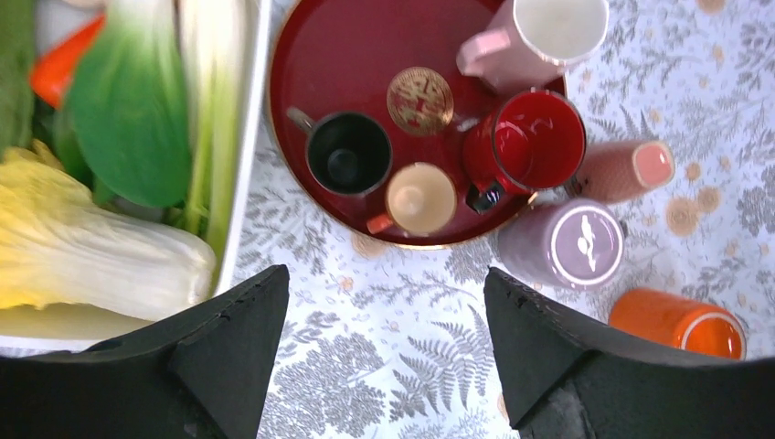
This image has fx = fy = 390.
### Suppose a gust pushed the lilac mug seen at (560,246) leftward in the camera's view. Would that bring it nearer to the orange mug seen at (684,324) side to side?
no

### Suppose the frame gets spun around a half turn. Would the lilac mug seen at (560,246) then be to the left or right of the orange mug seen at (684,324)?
right

